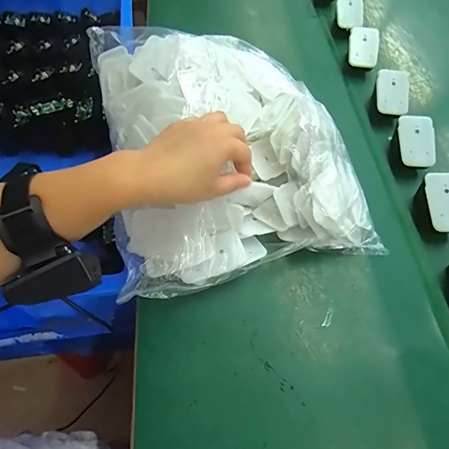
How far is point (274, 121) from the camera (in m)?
0.366
